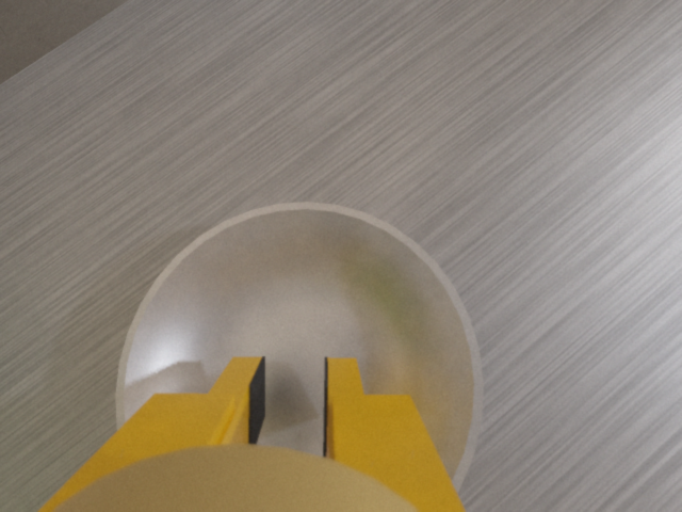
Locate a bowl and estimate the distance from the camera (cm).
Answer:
[306,315], 16.7 cm

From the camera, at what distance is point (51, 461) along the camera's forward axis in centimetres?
16.4

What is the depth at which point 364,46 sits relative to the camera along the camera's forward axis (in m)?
0.206

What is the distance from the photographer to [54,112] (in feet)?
0.698

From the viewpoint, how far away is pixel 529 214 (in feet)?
0.571

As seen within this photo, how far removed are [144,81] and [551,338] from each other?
228 millimetres

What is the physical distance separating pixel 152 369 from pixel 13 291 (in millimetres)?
90

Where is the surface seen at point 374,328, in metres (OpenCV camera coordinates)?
(0.013, 0.029, 0.163)

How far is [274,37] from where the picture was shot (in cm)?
21.3

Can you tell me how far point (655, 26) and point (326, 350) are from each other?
0.215 metres

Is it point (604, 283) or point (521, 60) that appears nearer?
point (604, 283)

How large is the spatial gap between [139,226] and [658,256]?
0.730 feet

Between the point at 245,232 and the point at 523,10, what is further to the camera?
the point at 523,10

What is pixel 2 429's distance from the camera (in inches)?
6.68

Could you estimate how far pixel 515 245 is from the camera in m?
0.171

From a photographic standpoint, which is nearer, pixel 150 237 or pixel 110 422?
pixel 110 422

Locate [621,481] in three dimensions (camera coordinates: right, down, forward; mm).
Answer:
(99, 79, 144)

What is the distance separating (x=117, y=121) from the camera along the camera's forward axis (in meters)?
0.207
